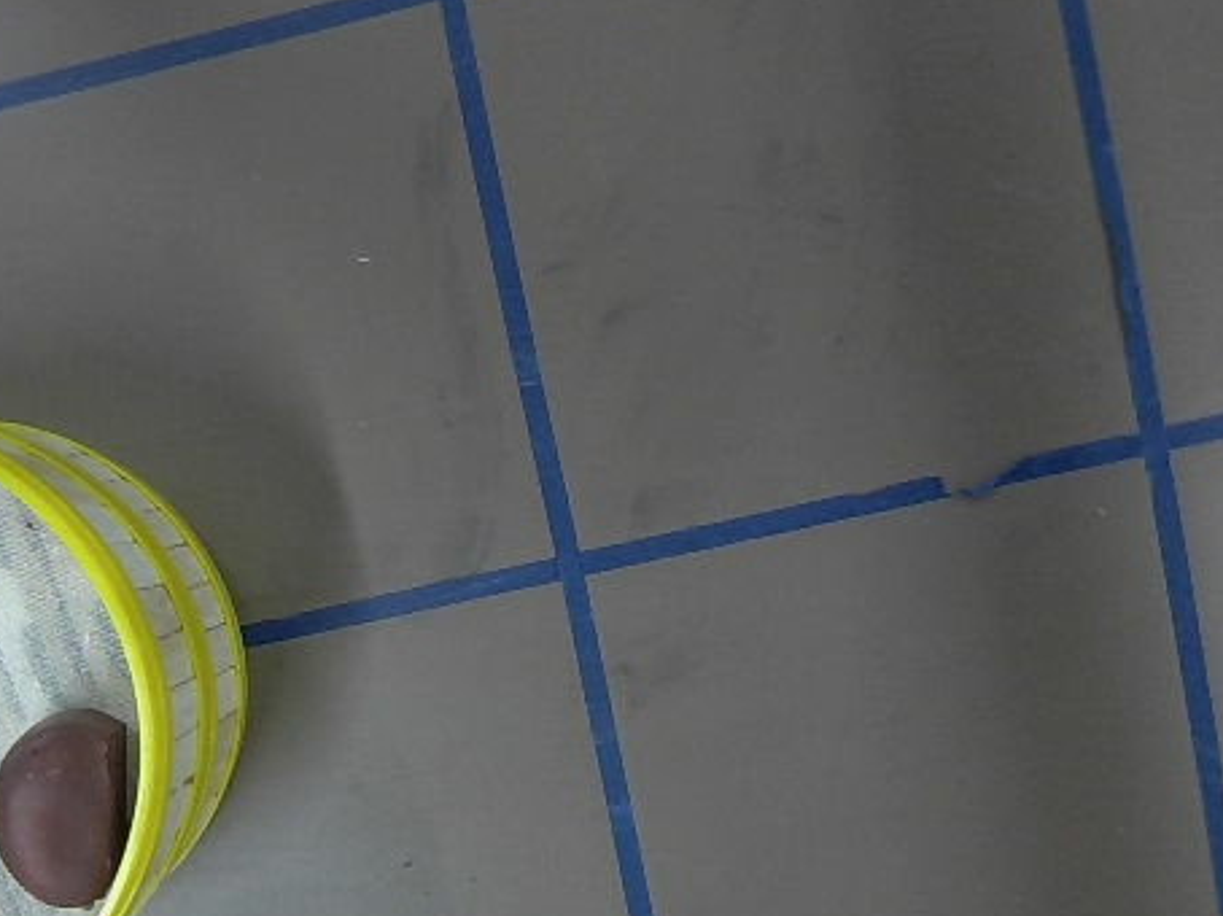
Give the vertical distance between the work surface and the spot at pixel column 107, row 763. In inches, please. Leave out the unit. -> 4
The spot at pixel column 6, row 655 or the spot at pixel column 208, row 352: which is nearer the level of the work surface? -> spot at pixel column 208, row 352
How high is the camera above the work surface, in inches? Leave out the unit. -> 20
